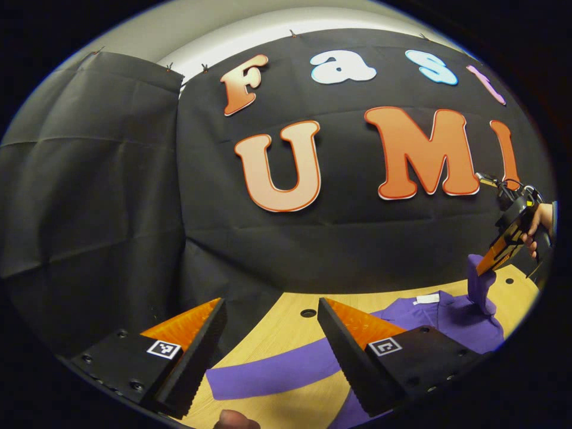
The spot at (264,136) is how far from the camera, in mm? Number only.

655

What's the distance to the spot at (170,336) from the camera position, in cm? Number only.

7

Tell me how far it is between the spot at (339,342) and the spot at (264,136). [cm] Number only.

71

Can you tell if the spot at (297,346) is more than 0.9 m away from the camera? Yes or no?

no

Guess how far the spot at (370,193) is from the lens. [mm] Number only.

563

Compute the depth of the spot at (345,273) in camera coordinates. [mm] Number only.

676

